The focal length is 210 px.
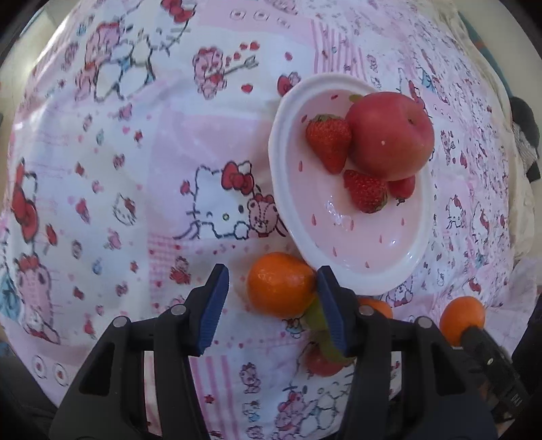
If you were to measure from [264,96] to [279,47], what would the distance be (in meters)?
0.060

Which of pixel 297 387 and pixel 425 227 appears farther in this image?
pixel 425 227

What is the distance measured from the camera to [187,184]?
11.9 cm

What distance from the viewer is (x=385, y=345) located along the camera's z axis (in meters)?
0.053

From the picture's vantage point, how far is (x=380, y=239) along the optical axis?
18.4 cm

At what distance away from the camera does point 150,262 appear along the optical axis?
0.368ft

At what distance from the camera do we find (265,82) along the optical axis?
0.136m

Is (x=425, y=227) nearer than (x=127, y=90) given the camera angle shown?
No

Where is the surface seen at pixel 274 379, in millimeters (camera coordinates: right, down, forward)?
(2, 122, 122)

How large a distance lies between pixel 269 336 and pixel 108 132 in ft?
0.561

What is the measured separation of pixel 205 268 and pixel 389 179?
0.159 meters

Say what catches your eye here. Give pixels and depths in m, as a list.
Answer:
- orange (279, 288): 0.111 m
- green fruit (313, 316): 0.121 m
- red apple (390, 135): 0.126 m

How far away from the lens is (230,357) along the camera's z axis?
0.365 ft

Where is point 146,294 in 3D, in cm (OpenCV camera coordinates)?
(-8.1, 5.0, 11.1)

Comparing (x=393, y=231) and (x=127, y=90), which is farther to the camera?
(x=393, y=231)

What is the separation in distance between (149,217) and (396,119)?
179 millimetres

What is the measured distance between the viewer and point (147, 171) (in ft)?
0.350

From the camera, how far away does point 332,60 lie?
0.162 meters
